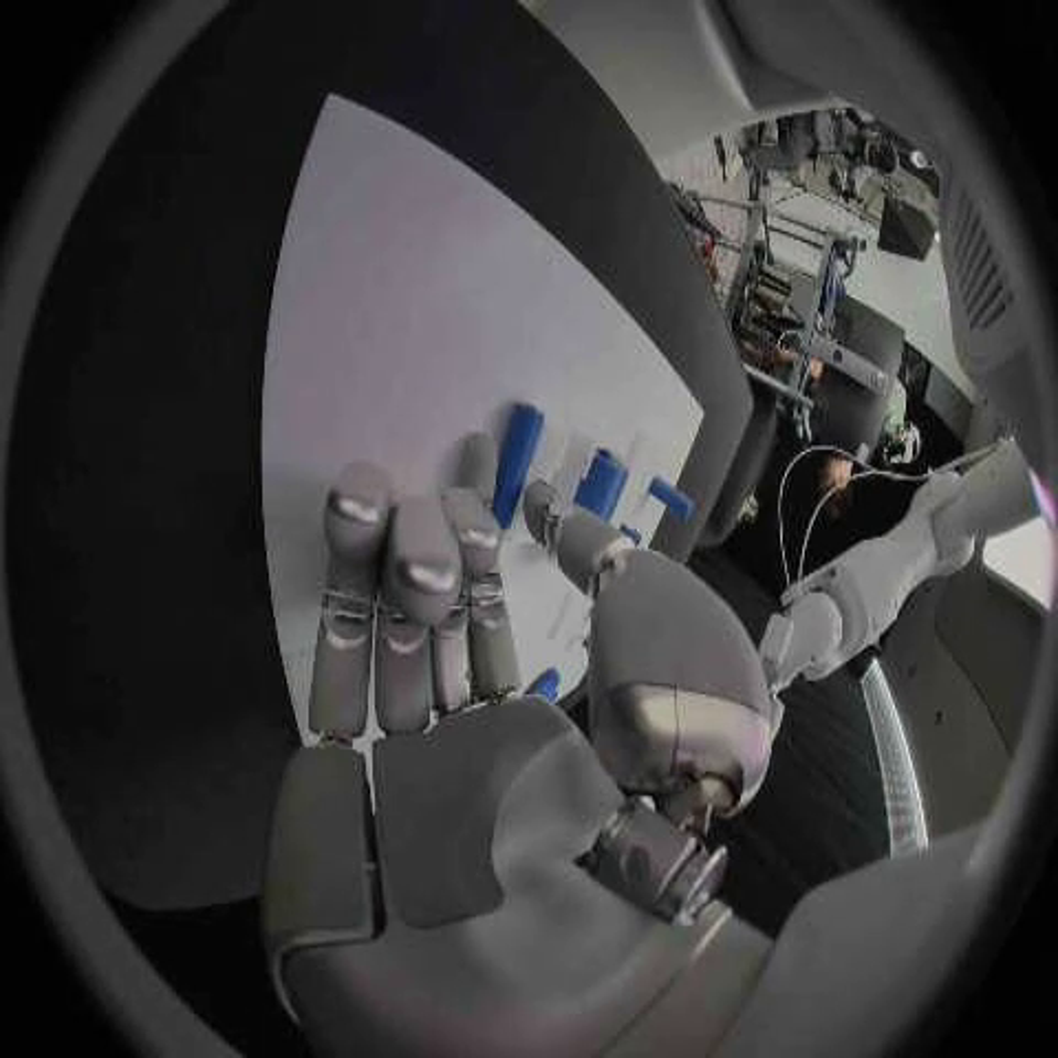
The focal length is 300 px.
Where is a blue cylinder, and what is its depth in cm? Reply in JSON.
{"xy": [600, 490], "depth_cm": 16.2}
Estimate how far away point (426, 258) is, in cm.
8.1
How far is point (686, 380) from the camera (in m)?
0.24
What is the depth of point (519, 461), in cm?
13.3
